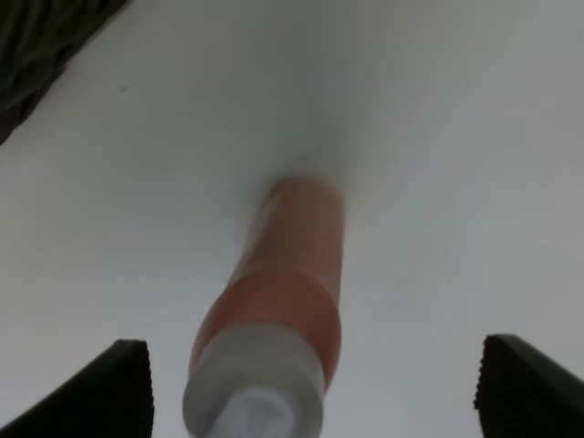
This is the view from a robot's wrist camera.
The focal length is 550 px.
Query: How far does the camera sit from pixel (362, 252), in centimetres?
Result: Pixel (362, 252) lies at roughly 18.0 cm from the camera.
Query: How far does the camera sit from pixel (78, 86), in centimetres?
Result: Pixel (78, 86) lies at roughly 17.3 cm from the camera.
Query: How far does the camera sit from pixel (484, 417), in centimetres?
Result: Pixel (484, 417) lies at roughly 12.0 cm from the camera.
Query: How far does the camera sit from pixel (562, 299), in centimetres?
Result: Pixel (562, 299) lies at roughly 17.7 cm from the camera.
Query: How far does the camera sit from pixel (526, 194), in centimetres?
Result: Pixel (526, 194) lies at roughly 16.8 cm from the camera.
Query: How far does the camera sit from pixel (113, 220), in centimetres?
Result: Pixel (113, 220) lies at roughly 18.7 cm from the camera.
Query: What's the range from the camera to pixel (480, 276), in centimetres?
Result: In camera coordinates, pixel (480, 276) has a depth of 17.7 cm.
